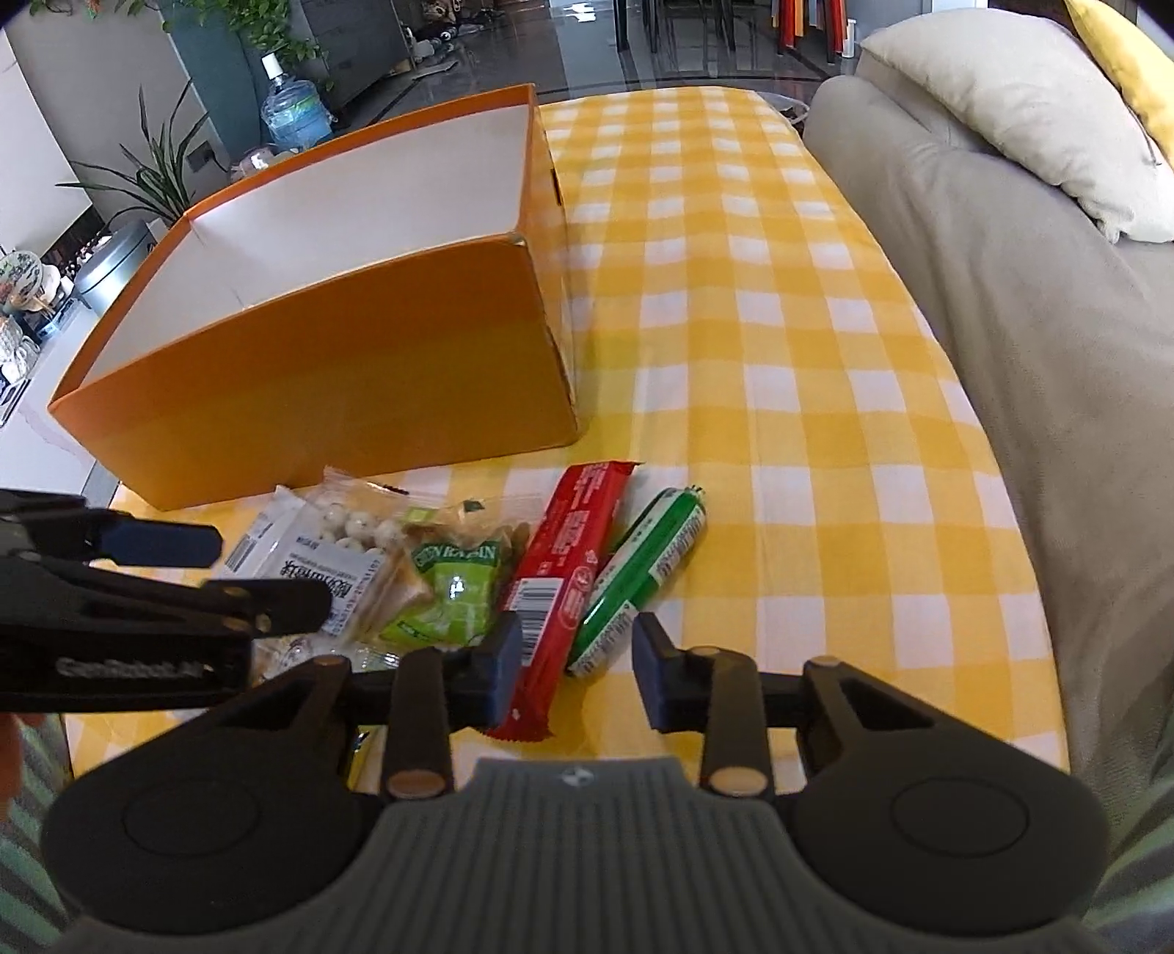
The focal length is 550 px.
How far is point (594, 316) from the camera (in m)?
0.305
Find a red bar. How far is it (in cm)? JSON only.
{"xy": [566, 558], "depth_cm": 19.3}
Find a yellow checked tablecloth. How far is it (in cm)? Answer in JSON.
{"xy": [771, 382], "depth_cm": 25.6}
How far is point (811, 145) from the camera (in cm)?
67.0
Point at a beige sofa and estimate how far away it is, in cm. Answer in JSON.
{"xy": [1028, 368], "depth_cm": 31.0}
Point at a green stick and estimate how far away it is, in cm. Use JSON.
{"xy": [639, 573], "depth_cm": 19.6}
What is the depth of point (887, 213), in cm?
49.1
